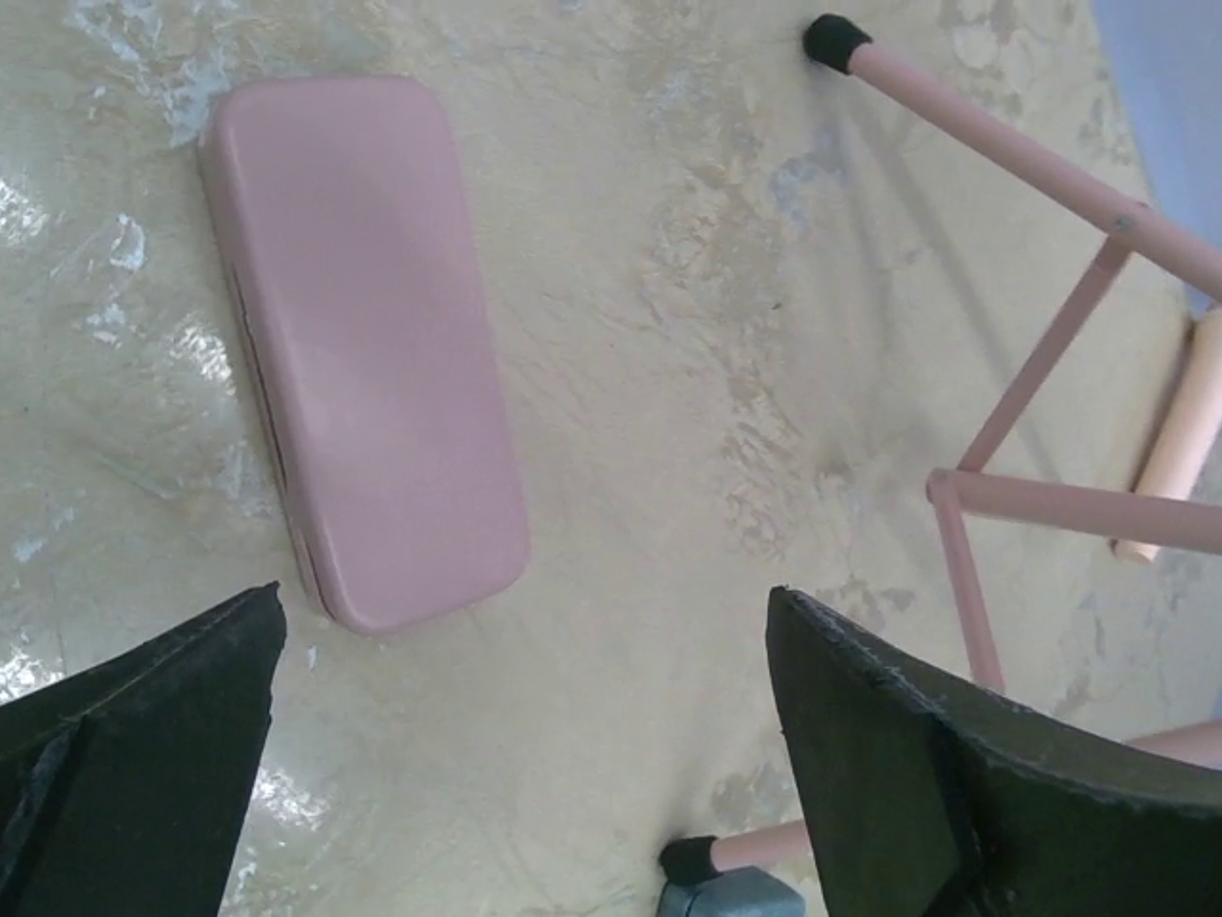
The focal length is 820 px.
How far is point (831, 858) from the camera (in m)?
0.112
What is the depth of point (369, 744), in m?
0.289
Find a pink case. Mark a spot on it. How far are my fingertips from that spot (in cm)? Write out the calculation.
Where the fingertips would meet: at (524, 601), depth ≈ 14.8 cm
Pink case: at (327, 151), depth ≈ 22.7 cm
Ahead = object depth − fingertip depth = 22.7 − 14.8 = 7.9 cm
Right of the fingertips ≈ -5.9 cm
Down from the fingertips ≈ -11.2 cm
Straight-line distance = √(ahead² + right² + down²) = √(7.9² + (-5.9)² + (-11.2)²) = 14.9 cm
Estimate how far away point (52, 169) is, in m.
0.217
